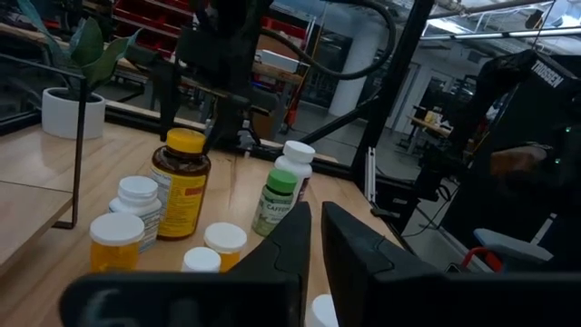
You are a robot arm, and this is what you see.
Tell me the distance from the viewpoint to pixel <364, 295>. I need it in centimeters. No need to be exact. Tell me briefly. Somewhere near 6 cm.
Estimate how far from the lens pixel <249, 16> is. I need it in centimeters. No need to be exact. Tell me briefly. Its depth is about 32 cm.
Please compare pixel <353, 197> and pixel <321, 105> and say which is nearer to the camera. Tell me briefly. Pixel <353, 197> is in front.
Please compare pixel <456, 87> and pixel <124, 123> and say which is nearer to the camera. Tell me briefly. Pixel <124, 123> is closer to the camera.
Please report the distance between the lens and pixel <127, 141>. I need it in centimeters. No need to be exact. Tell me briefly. About 63 cm from the camera.
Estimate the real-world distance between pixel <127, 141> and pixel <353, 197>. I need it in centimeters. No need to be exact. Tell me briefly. 53 cm
